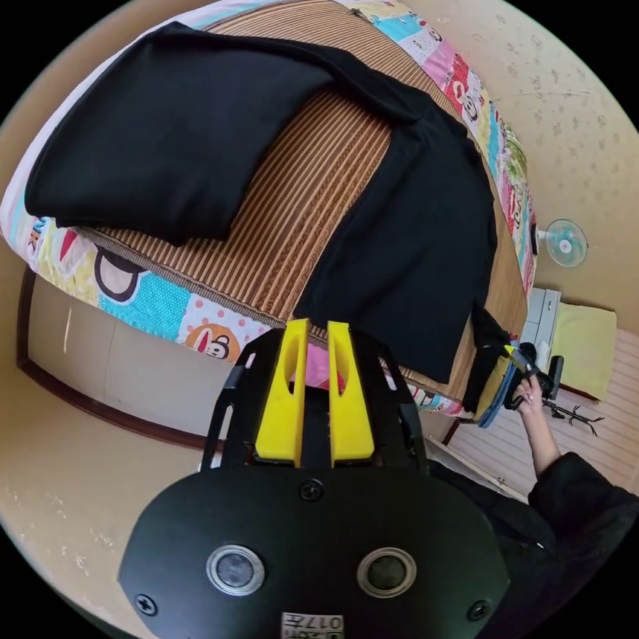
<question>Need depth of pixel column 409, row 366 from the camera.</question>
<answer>38.5 cm.</answer>
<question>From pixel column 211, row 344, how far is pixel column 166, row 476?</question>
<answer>78.0 cm.</answer>
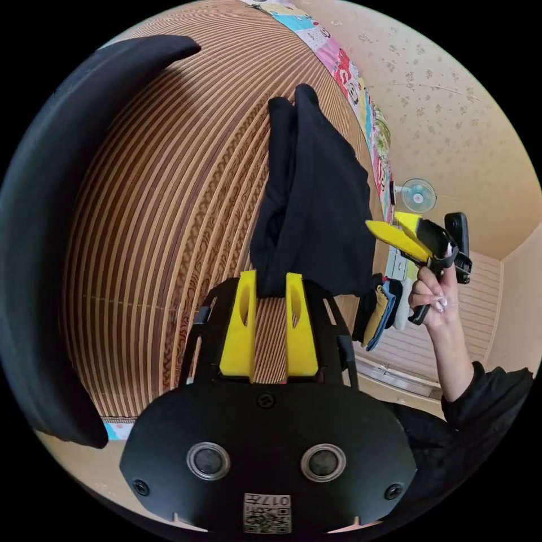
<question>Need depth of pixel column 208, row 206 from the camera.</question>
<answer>12.0 cm.</answer>
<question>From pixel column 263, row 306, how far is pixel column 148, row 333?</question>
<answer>12.7 cm.</answer>
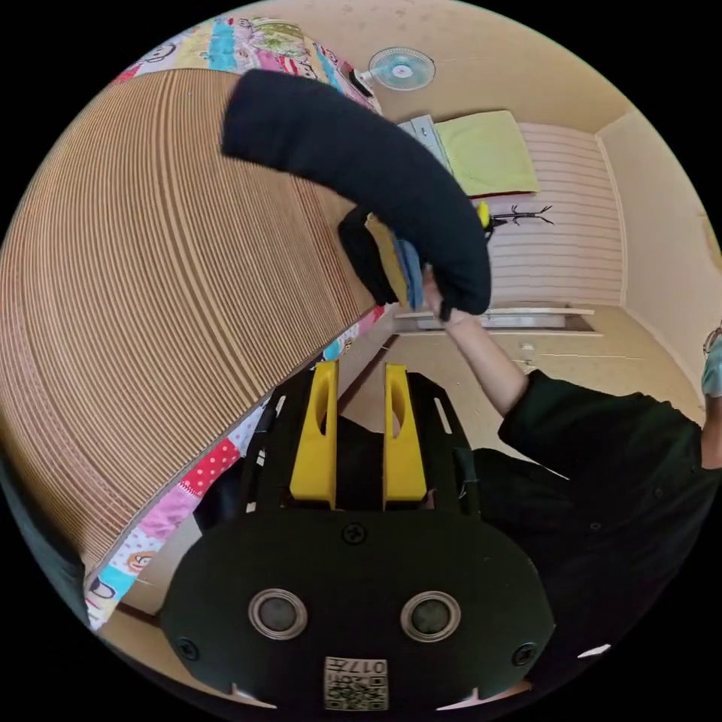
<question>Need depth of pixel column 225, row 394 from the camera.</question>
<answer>27.2 cm.</answer>
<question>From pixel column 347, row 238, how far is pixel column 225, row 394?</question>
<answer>46.7 cm.</answer>
